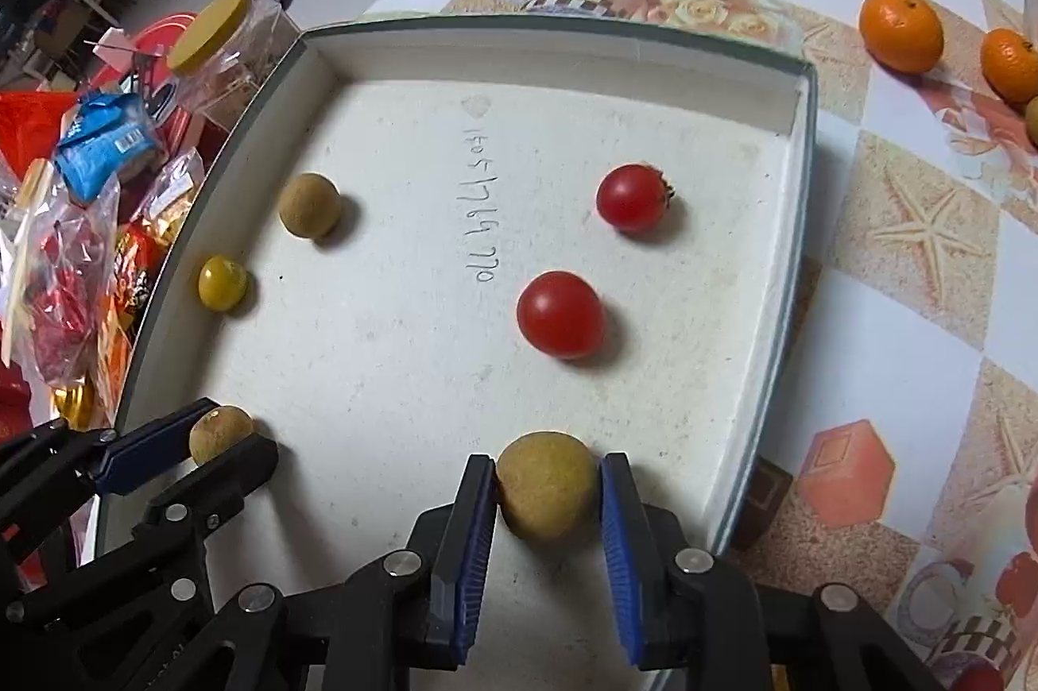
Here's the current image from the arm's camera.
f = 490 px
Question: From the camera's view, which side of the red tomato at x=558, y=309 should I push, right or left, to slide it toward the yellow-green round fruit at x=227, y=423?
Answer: Right

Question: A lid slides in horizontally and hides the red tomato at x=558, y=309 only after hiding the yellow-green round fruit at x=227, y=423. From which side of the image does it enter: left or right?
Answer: Left

